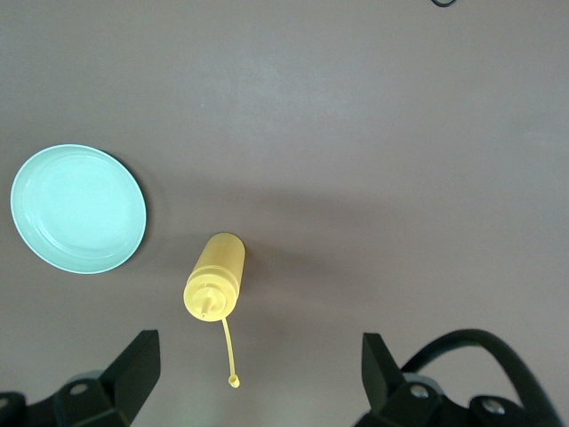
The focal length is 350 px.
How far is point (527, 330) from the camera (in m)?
0.603
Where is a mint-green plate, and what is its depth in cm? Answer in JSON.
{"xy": [77, 204], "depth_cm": 53.0}
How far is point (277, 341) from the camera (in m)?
0.596
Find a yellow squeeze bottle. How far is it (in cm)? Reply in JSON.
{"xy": [214, 280], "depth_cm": 40.9}
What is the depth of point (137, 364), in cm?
12.7
